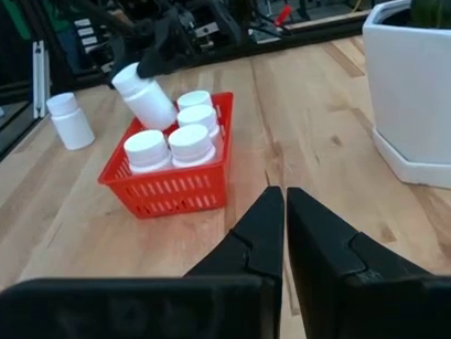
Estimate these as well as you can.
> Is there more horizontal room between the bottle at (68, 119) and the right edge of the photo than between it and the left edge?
yes
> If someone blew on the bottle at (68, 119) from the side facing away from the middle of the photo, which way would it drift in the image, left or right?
right
